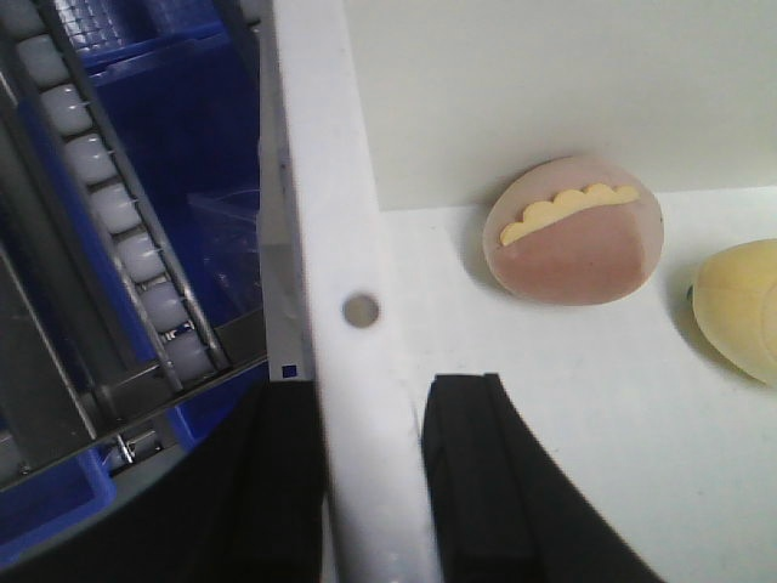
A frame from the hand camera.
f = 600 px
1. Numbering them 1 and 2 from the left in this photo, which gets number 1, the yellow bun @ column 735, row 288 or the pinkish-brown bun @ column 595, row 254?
The pinkish-brown bun.
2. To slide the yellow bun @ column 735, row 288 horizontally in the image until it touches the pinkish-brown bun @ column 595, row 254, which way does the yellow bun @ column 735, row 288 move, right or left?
Left.
